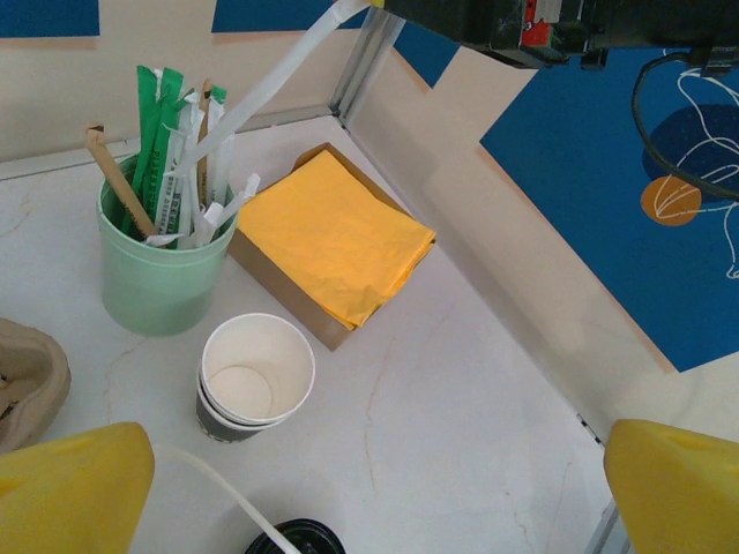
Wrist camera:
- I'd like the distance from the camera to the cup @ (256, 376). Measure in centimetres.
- 43.0 cm
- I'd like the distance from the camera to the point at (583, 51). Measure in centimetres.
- 14.5 cm
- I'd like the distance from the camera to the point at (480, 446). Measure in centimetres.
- 55.2 cm
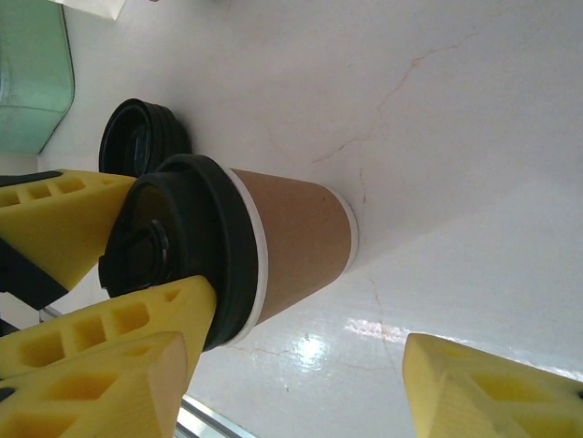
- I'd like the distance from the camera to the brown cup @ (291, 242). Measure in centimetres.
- 15.8 cm
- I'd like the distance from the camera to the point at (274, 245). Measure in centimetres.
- 14.7 cm
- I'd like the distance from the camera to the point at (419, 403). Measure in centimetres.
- 8.4 cm
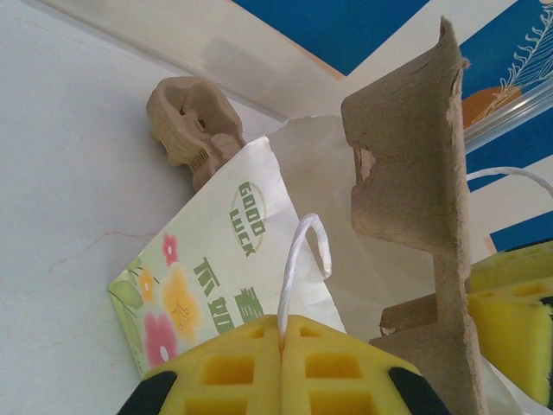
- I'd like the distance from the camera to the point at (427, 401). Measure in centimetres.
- 5.4 cm
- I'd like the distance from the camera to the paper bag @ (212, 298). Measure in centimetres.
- 20.9 cm
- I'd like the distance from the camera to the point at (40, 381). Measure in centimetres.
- 27.2 cm
